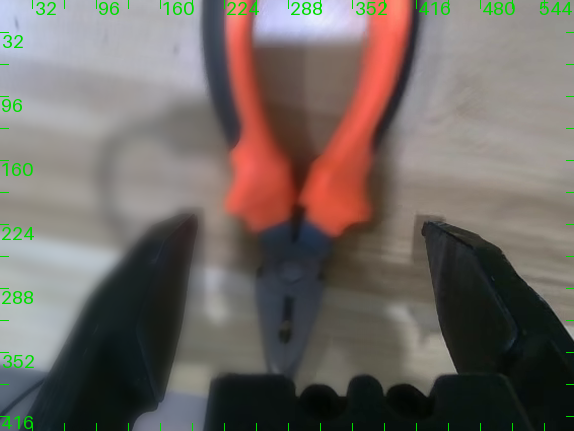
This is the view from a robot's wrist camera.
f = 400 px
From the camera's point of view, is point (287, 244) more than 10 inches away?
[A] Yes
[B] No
[B]
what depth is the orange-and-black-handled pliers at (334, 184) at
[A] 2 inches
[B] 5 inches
[B]
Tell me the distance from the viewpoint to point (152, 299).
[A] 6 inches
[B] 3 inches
[B]
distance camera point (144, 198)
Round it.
5 inches
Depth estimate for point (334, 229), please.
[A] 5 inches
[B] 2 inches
[A]
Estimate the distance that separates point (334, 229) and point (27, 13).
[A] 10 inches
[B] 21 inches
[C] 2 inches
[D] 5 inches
[D]
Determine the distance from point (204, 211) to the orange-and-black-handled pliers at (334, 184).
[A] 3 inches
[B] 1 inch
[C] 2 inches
[C]
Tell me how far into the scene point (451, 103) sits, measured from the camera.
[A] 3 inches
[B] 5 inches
[B]
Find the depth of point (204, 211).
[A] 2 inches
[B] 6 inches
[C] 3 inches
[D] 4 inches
[B]
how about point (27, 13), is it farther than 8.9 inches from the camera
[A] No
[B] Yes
[A]
